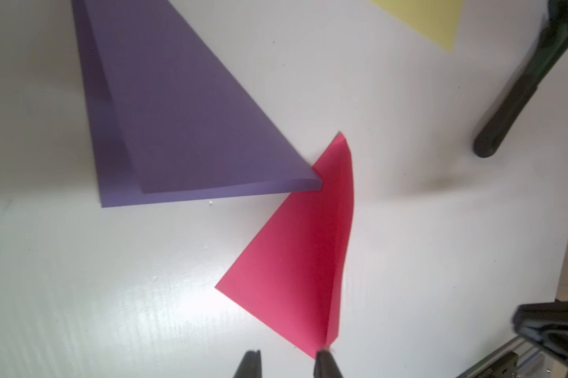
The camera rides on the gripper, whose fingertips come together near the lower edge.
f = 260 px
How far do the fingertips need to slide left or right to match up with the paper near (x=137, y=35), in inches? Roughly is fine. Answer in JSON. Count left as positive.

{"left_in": 3}

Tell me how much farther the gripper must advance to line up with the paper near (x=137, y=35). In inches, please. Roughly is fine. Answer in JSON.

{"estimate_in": 4}

